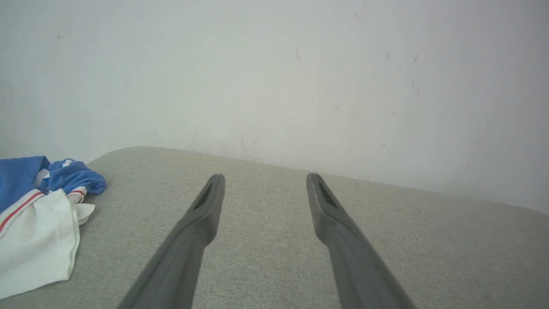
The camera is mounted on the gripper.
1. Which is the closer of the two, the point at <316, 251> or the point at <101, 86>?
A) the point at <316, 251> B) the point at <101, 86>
A
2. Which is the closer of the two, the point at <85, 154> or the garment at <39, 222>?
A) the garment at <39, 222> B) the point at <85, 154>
A
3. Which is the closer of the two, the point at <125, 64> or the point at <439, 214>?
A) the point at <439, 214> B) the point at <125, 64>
A
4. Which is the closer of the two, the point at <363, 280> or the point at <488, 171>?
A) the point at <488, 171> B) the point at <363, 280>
B
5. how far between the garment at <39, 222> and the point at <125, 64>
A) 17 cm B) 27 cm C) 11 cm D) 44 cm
D
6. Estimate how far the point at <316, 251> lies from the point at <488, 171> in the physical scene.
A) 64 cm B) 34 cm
A
